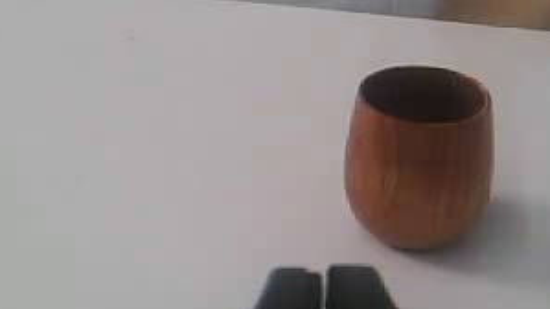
The physical width of the brown cup comes out to 7.1 centimetres.
In this image, the depth of the brown cup is roughly 42.5 centimetres.
